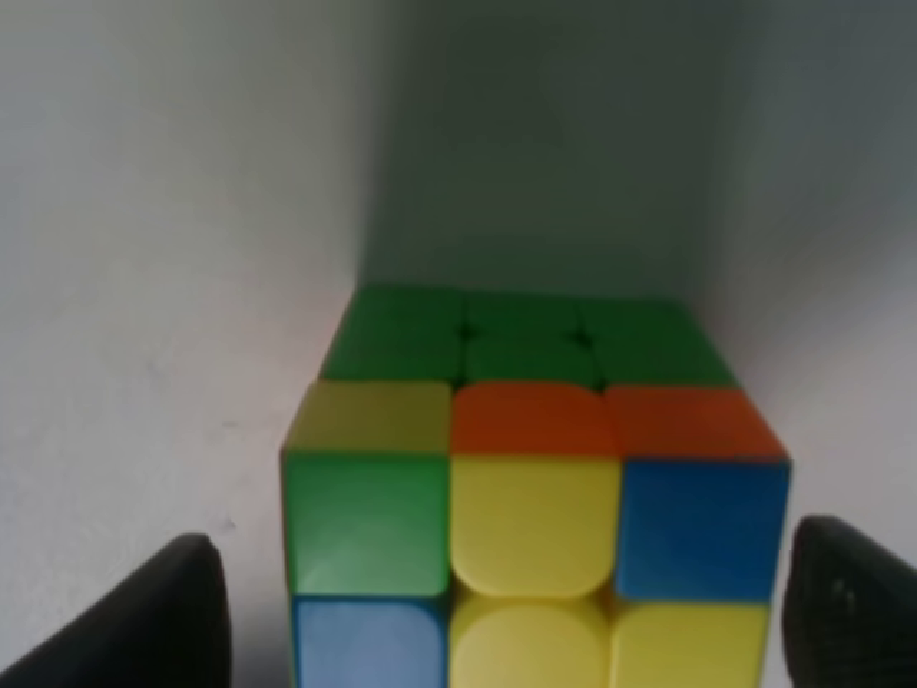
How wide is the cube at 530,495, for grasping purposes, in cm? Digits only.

2.0

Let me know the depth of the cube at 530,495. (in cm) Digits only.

10.2

